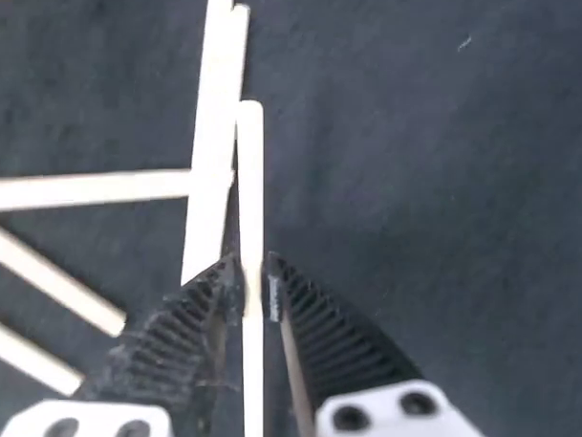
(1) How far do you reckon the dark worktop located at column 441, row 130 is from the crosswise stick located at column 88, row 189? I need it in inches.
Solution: 4.4 inches.
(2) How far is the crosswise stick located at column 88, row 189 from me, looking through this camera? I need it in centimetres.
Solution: 13.2 centimetres.
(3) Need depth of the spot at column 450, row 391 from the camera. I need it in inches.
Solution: 6.5 inches.
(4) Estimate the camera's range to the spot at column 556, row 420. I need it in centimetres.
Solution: 17.3 centimetres.
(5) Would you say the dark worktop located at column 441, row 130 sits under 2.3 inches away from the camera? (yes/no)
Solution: No.
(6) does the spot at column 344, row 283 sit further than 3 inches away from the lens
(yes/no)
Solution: Yes.
